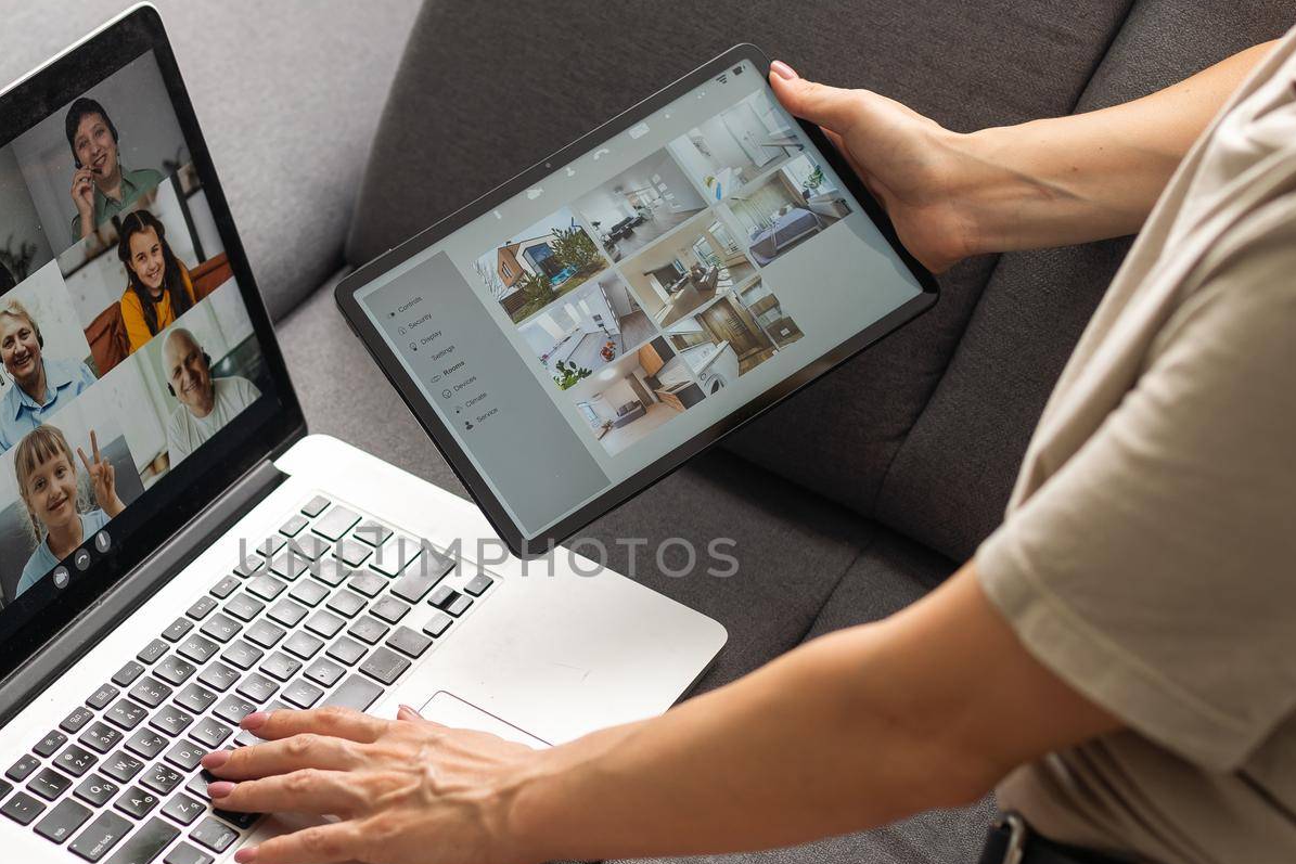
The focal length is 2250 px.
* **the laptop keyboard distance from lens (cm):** 105.6
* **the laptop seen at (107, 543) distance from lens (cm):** 107.3
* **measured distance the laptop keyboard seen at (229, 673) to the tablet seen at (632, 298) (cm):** 26.7
